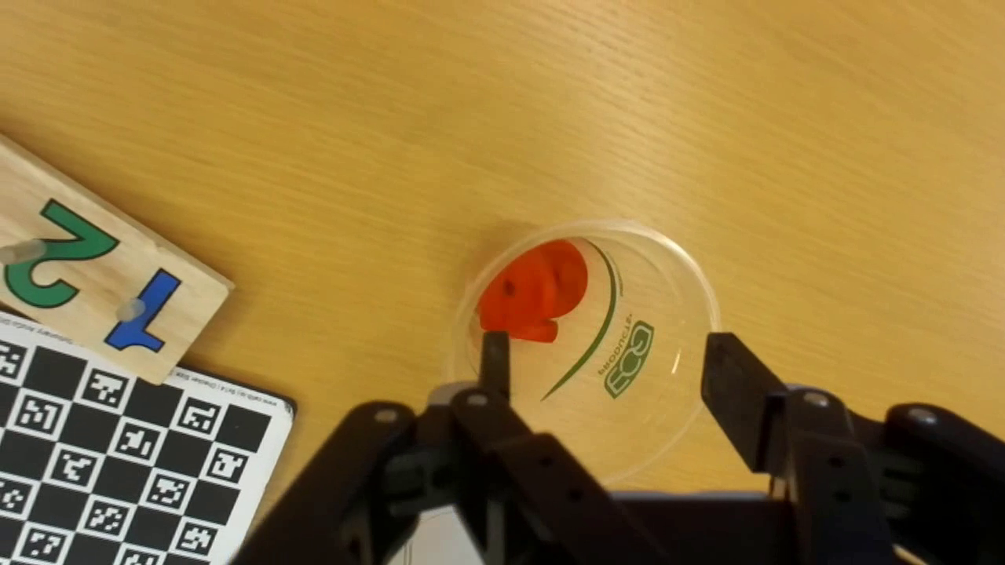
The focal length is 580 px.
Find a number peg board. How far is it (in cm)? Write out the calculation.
Position in the image: (106, 265)
Opposite edges: (44, 324), (117, 210)
Size in the image = √((117 - 44)² + (324 - 210)²) = 135 px
True size ≈ 5.5 cm
Distance from the camera = focal length · true size / size in the image = 580 · 5.5 / 135 = 23.6 cm
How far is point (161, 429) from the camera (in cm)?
26.3
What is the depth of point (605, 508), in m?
0.08
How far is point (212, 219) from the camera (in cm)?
25.2
